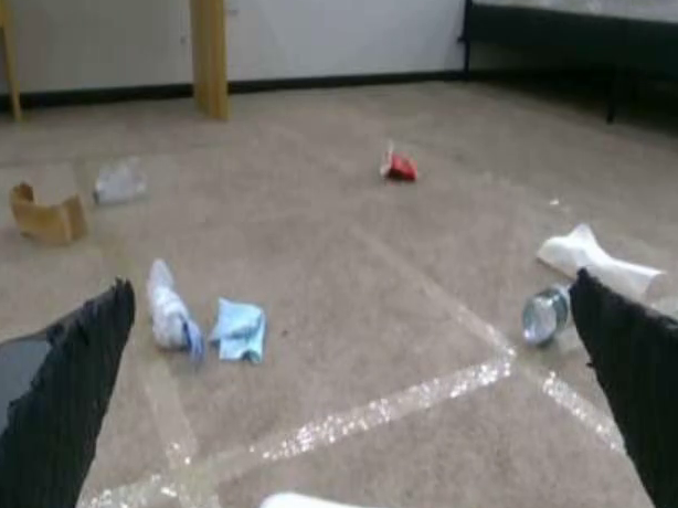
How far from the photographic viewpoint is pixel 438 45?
122.06 inches

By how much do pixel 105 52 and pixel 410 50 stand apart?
157.2cm

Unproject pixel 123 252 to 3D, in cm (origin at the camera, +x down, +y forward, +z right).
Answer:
(-0.2, 112.2, -45.8)

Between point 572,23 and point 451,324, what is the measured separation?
209.9 centimetres

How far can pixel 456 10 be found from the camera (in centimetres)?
310.5

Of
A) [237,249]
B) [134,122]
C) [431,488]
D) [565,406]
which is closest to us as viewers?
[431,488]

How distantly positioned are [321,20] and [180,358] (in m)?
2.151

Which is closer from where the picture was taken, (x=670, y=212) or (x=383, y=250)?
(x=383, y=250)

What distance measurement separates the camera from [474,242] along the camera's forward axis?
125.5cm

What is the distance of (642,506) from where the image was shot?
0.627 m

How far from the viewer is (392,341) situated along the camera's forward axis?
894 mm

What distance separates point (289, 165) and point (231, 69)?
102.9 centimetres

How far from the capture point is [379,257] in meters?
1.163

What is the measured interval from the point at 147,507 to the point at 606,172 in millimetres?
1671

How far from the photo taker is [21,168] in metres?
1.553

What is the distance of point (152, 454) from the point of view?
0.650 meters

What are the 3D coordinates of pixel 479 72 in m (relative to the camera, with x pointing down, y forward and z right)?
(-0.802, 3.286, 0.831)

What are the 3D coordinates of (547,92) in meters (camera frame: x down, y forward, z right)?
(-0.657, 3.034, 1.132)

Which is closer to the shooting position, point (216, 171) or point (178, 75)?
point (216, 171)

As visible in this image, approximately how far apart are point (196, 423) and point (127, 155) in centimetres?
119.2

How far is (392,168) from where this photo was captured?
161.5 cm

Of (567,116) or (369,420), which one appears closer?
(369,420)

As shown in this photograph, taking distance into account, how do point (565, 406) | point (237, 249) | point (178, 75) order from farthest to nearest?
point (178, 75) → point (237, 249) → point (565, 406)
